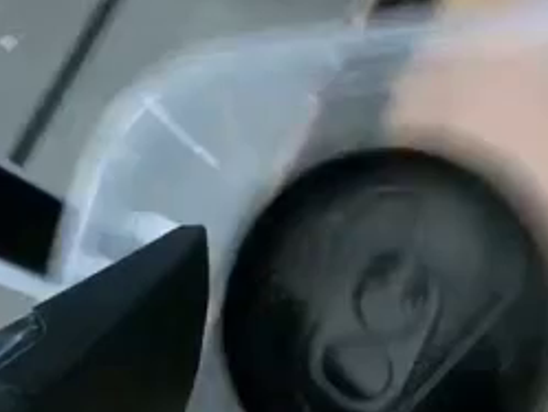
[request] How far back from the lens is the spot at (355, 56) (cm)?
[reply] 31.8 centimetres
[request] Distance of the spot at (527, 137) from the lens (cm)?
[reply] 27.8 centimetres
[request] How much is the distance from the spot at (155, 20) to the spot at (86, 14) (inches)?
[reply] 9.2 inches
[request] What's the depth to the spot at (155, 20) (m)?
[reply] 1.644 metres
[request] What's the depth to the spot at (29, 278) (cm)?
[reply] 108.2 centimetres
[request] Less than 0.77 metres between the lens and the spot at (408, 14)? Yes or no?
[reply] yes
